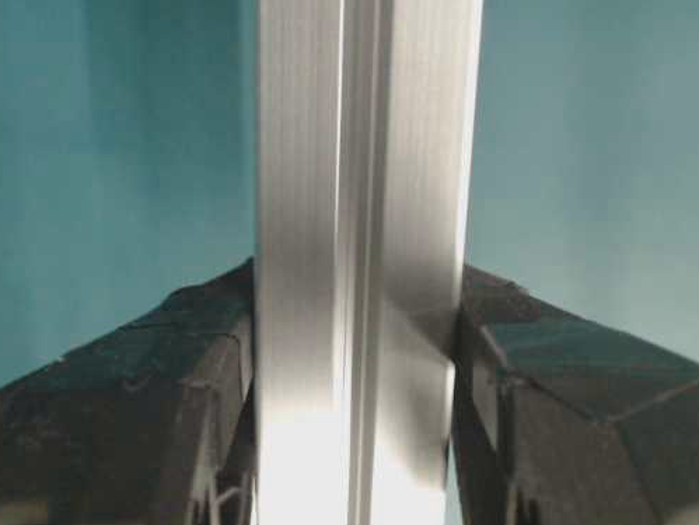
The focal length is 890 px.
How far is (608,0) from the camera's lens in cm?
29.0

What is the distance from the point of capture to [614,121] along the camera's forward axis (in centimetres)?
30.3

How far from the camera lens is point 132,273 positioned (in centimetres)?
33.1

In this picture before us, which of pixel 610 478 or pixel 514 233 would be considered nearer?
pixel 610 478

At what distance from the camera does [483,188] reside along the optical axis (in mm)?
313

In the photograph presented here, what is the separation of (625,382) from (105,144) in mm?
246

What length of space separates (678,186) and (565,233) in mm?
42

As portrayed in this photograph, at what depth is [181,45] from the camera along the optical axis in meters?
0.303

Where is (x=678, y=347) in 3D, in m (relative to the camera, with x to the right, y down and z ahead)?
(0.123, 0.032, 0.332)

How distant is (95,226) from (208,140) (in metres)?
0.053

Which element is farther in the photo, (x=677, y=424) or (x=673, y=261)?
(x=673, y=261)

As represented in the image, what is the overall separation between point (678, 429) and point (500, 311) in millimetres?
43

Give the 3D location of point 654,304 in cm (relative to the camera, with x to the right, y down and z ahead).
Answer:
(11.2, 1.6, 32.6)

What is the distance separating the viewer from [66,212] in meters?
0.323

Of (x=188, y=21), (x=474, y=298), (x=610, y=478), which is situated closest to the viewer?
(x=610, y=478)

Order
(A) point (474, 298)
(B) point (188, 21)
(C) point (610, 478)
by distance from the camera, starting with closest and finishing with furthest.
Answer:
(C) point (610, 478)
(A) point (474, 298)
(B) point (188, 21)

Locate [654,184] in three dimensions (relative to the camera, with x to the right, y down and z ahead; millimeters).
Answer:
(107, -28, 310)

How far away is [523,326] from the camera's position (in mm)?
127

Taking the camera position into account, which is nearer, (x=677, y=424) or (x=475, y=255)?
(x=677, y=424)

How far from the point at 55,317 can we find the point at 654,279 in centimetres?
22.3

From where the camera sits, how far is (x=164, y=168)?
317 mm

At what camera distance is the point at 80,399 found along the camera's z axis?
9.9cm
